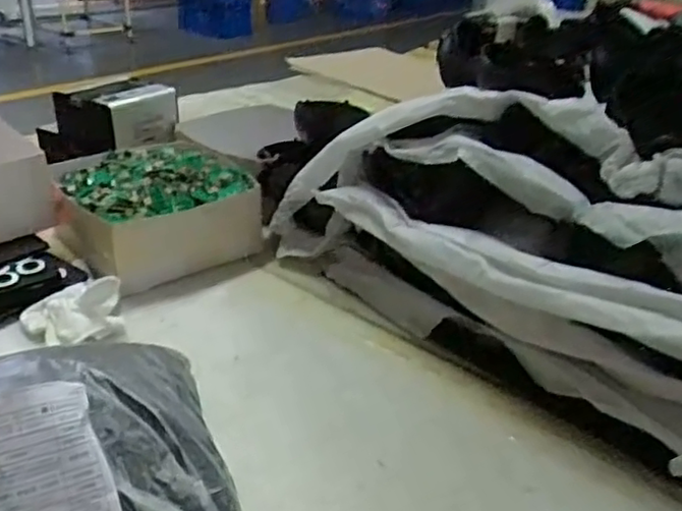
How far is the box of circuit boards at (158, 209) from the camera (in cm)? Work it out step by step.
Endpoints: (55, 228), (261, 228)
Physical span ≈ 26.7 cm
Span in pixels = 261 - 55 = 206 px
Focal length ≈ 670 px
Distance = focal length × physical span / span in pixels = 670 × 26.7 / 206 = 86.8 cm
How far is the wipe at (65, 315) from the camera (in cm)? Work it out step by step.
Endpoints: (19, 321), (119, 299)
Physical span ≈ 10.8 cm
Span in pixels = √((119 - 19)² + (321 - 299)²) = 102 px
Distance = focal length × physical span / span in pixels = 670 × 10.8 / 102 = 70.9 cm
